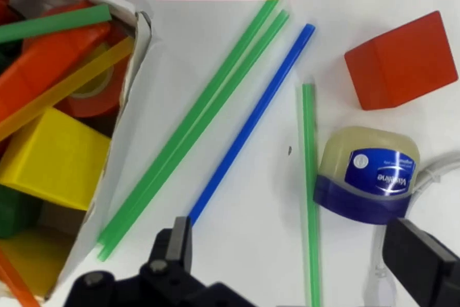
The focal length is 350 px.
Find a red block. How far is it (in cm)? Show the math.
Pixel: (408, 62)
Endpoints: (388, 31), (417, 98)
Apparent size = √((417 - 388)² + (98 - 31)²) = 73 px
Physical size ≈ 4.9 cm
Depth = focal length × physical size / apparent size = 350 × 4.9 / 73 = 23.5 cm
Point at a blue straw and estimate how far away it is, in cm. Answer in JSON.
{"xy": [248, 130], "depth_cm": 29.1}
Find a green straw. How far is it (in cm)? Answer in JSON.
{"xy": [310, 233], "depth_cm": 31.0}
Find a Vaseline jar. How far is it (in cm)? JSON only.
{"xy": [369, 176], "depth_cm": 26.0}
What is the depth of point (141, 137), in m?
0.291
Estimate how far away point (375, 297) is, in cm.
32.1
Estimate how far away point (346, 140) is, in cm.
26.8
